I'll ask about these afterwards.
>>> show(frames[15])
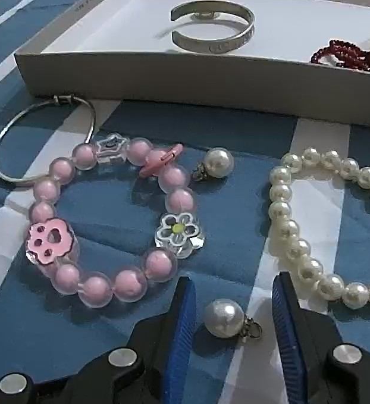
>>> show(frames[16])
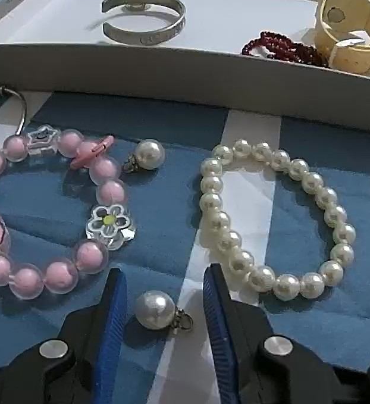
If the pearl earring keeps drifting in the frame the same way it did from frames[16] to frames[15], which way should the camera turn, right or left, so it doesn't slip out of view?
Right
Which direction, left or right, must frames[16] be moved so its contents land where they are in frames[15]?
Right
